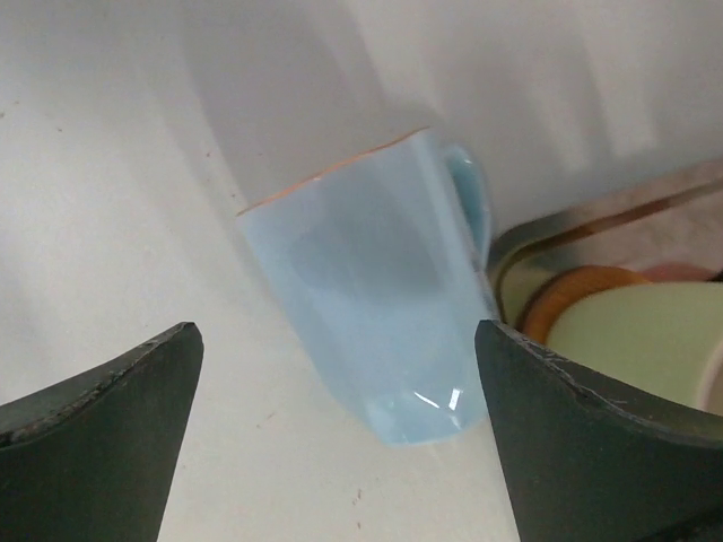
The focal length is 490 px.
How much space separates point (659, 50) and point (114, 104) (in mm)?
279

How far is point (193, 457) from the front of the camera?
231 mm

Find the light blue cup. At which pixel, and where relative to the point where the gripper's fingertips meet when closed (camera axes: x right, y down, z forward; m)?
(367, 305), offset (0.010, -0.006, 0.034)

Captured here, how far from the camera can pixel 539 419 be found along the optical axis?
10.4 cm

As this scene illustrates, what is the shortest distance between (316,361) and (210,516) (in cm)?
9.7

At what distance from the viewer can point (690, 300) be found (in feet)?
0.58

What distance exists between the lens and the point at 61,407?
81 mm

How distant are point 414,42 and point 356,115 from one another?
0.154 feet

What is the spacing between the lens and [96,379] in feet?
0.31

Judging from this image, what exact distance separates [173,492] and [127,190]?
0.479ft

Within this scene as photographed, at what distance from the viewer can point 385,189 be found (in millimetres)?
169

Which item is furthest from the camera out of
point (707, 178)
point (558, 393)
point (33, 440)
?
point (707, 178)

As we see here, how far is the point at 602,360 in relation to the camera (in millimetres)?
188

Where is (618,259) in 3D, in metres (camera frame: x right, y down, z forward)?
(0.137, -0.006, 0.265)

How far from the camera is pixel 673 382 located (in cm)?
15.6

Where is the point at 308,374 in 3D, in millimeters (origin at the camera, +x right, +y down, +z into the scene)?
(-26, 51, 239)

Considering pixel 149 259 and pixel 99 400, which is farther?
pixel 149 259

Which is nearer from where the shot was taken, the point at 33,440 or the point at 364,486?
the point at 33,440
